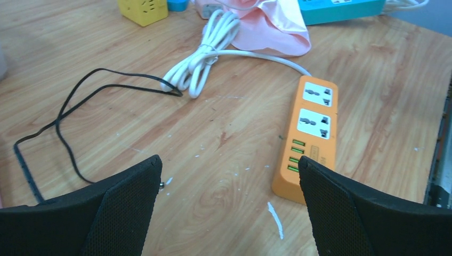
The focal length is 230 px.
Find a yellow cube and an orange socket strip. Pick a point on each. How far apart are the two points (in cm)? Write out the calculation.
Yellow cube: at (145, 12), depth ≈ 37.7 cm
Orange socket strip: at (309, 141), depth ≈ 22.8 cm
Difference across the image ≈ 30.1 cm
Depth difference = 37.7 - 22.8 = 14.9 cm
Distance = sqrt(difference across the image^2 + depth difference^2) = sqrt(30.1^2 + 14.9^2) = 33.6 cm
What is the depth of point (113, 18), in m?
0.398
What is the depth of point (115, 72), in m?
0.312
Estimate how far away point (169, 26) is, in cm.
39.8
